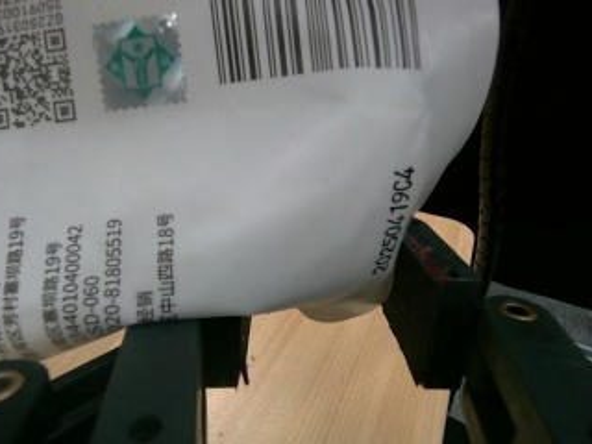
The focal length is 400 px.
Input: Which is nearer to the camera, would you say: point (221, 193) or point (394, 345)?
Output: Point (221, 193) is nearer the lens.
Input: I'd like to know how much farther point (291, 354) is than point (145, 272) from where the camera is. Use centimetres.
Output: Around 17.2cm deeper.
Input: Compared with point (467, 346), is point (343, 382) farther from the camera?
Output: Yep.
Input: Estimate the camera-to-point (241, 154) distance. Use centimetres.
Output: It's roughly 6.2cm from the lens.
